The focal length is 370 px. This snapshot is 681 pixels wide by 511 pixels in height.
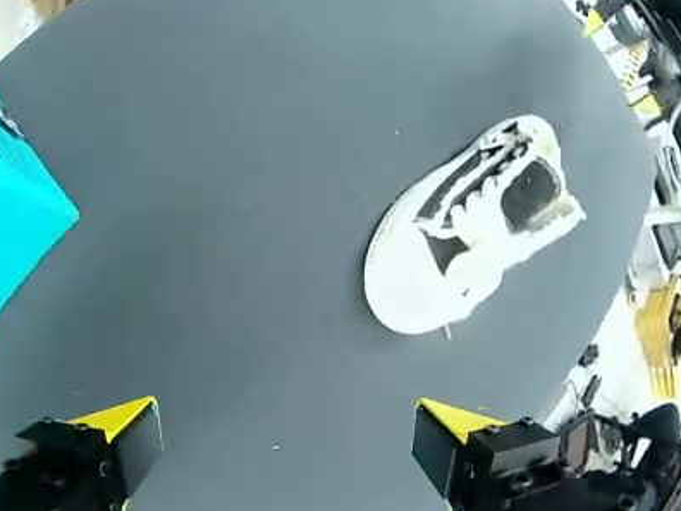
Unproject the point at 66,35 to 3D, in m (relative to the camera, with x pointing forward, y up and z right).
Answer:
(0.231, 0.227, -0.256)

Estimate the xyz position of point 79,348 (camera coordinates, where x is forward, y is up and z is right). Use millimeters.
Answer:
(227, -73, -204)

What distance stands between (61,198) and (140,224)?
69mm

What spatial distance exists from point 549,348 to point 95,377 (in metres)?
0.464

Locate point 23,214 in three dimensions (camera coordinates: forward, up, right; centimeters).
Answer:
(16.2, 3.0, -19.5)

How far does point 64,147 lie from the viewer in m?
0.231

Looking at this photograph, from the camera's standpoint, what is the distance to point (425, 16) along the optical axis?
1.141 ft

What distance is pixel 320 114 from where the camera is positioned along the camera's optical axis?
299 mm

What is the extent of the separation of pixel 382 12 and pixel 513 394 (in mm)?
434

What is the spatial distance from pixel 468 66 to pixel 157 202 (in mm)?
354

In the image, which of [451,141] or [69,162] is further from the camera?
[451,141]

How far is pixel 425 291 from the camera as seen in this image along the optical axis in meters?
0.265

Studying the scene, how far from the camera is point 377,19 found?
32.7 centimetres

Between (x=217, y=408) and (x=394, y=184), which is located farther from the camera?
(x=394, y=184)

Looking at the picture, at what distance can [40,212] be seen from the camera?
180 mm

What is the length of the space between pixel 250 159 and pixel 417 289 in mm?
165

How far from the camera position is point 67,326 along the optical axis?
0.225 meters

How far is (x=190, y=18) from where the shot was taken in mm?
270

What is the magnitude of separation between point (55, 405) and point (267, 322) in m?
0.201

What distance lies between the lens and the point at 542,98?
1.297 feet
